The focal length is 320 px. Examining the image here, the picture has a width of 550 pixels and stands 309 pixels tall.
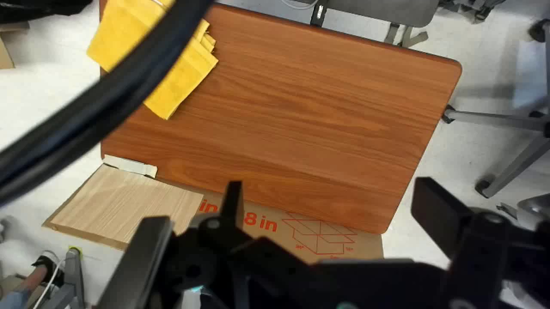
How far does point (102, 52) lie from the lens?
504mm

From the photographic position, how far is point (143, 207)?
56.7 cm

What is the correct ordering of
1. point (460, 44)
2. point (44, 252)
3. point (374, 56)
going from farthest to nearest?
point (44, 252) → point (460, 44) → point (374, 56)

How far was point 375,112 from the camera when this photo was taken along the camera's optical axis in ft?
1.70

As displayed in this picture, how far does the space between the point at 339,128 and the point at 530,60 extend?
103.9cm

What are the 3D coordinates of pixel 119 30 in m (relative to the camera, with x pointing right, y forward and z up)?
(-0.241, 0.484, 0.193)

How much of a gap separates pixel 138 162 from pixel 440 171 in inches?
48.13

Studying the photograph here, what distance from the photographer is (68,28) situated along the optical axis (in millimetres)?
1152

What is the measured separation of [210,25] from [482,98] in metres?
1.15

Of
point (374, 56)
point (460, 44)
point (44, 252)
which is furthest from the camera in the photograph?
point (44, 252)

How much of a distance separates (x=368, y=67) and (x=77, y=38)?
3.759ft

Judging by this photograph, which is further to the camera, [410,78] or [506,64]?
[506,64]

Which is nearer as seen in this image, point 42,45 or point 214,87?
point 214,87

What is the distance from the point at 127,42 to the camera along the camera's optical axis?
494 mm

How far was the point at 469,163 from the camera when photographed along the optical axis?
1323 mm

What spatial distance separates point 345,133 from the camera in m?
0.54

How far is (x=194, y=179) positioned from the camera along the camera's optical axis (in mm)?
615

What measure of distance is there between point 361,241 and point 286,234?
0.14 metres

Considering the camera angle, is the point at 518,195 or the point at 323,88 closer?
the point at 323,88

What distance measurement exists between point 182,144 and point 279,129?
7.25 inches

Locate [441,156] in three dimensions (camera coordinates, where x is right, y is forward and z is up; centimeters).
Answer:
(69.3, 132.4, -0.2)

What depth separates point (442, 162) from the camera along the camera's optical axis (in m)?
1.33

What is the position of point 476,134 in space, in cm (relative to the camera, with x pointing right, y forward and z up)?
(80.5, 127.1, 8.5)
